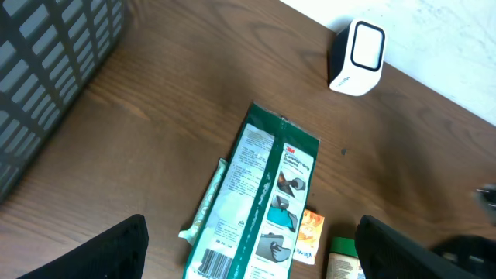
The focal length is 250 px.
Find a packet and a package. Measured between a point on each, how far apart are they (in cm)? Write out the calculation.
Packet: at (188, 235), depth ≈ 34.3 cm
Package: at (243, 248), depth ≈ 32.6 cm
Gap across the image ≈ 7.6 cm
Depth gap = 34.3 - 32.6 = 1.7 cm
Distance = sqrt(gap across the image^2 + depth gap^2) = sqrt(7.6^2 + 1.7^2) = 7.8 cm
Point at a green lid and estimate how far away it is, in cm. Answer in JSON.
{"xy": [343, 244], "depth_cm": 38.1}
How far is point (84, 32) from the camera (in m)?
0.247
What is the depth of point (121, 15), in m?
0.319
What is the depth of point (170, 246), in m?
0.337
